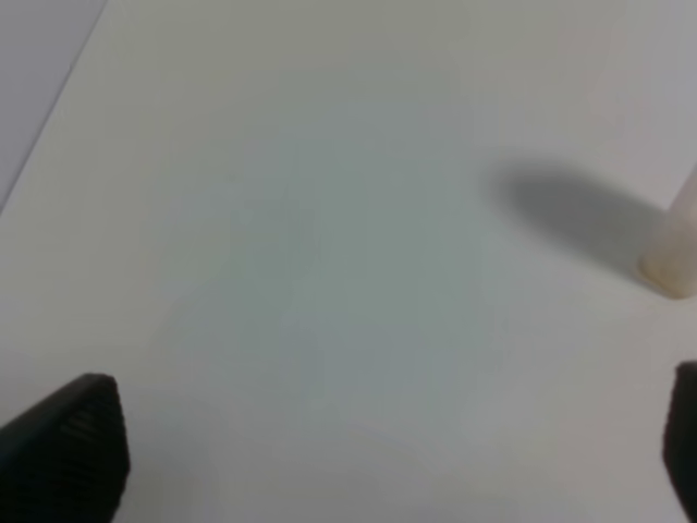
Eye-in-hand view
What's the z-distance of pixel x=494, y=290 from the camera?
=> It's about 16.4 inches away.
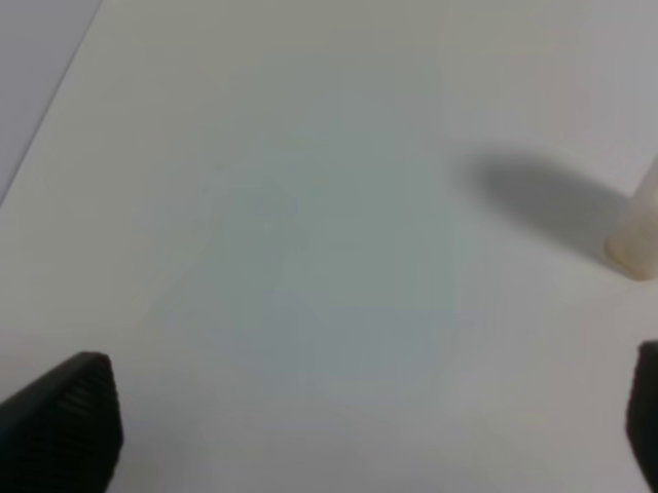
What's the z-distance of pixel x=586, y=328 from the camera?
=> It's about 15.2 inches away.
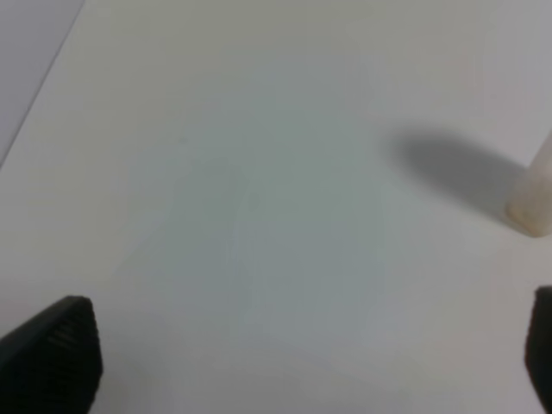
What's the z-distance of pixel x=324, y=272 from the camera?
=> It's about 15.4 inches away.
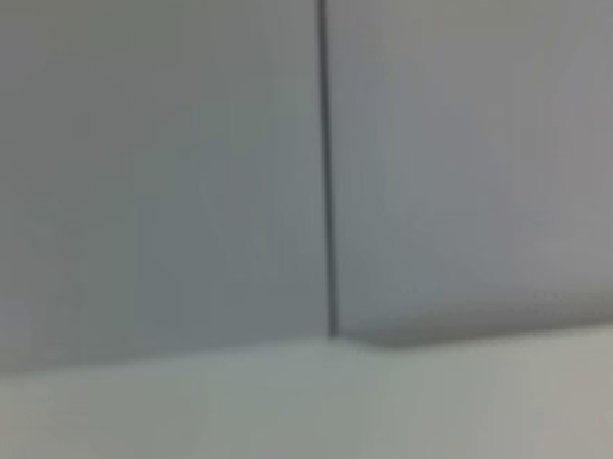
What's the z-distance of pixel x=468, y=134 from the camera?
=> It's about 23.9 inches away.
